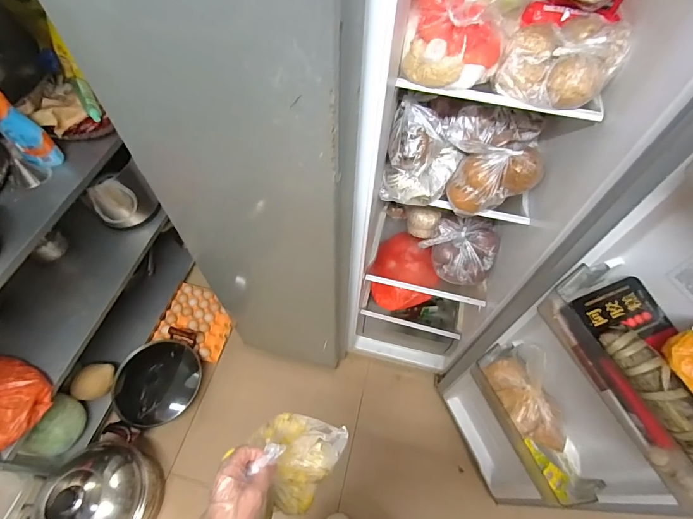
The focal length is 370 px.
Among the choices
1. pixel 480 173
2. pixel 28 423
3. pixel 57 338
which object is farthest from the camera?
pixel 57 338

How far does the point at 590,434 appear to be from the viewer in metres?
0.75

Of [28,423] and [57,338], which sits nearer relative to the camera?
[28,423]

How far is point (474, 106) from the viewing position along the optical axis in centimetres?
76.3

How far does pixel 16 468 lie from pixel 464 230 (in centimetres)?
147.9

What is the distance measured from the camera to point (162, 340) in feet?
4.82

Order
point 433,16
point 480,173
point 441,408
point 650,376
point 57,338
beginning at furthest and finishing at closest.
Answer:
point 441,408 → point 57,338 → point 480,173 → point 433,16 → point 650,376

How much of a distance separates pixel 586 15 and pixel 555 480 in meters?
0.86

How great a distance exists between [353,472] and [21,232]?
1.29 m

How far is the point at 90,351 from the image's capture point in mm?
1357

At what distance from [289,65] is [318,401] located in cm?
129.5

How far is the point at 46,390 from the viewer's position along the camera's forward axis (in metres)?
1.06

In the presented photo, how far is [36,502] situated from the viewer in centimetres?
105.0

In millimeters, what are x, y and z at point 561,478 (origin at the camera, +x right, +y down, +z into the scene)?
(443, 452, 756)

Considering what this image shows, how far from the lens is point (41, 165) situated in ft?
3.34

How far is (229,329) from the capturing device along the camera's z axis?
62.66 inches

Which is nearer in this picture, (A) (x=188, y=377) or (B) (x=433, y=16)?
(B) (x=433, y=16)

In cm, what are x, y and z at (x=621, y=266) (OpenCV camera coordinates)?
(41.2, 1.0, 55.2)

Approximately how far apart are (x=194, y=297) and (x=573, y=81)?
1.55 meters

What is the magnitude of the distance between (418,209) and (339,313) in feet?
1.29

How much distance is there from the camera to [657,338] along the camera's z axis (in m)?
0.49

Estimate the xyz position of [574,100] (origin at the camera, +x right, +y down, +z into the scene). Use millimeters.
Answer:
(353, -246, 570)

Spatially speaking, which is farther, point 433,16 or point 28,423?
point 28,423
